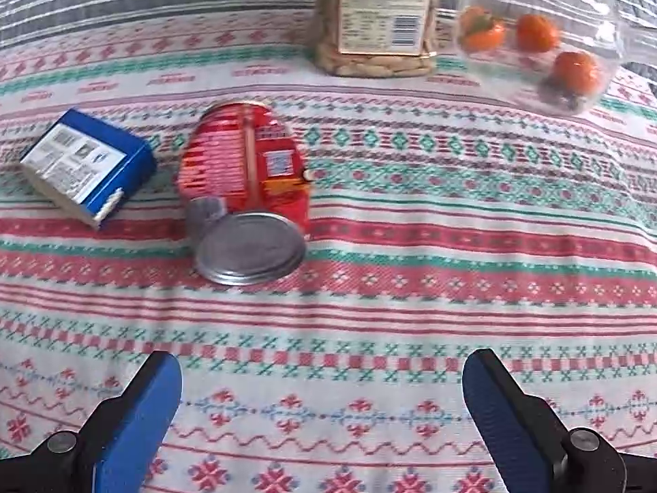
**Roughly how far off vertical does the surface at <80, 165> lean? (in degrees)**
86

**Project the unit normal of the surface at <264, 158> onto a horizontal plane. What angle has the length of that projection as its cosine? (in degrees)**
60

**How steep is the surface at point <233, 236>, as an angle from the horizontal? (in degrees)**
82

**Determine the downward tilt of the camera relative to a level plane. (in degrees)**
60

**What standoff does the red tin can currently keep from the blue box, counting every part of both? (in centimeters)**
4.1

